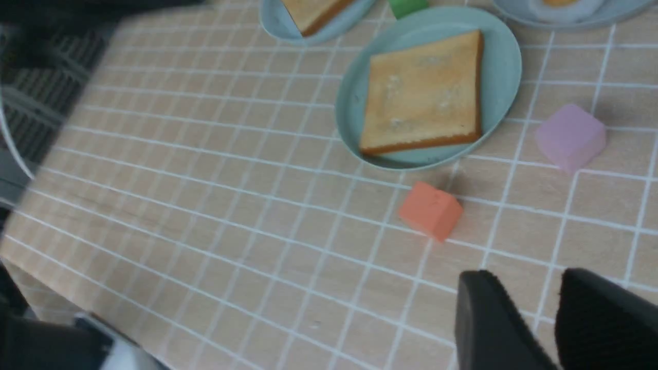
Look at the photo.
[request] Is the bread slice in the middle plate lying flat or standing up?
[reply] The bread slice is lying flat.
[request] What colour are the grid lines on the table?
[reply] The grid lines are white.
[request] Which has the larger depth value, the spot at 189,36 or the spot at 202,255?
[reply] The spot at 189,36.
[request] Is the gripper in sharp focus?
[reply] No, it's blurry.
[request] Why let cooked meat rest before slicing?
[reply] Resting helps the meat keep more of its juices when it is cut.
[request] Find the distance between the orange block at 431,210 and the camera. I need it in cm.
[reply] Roughly 38.1 centimeters.
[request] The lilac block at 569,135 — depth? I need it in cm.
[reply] Roughly 35.2 centimeters.
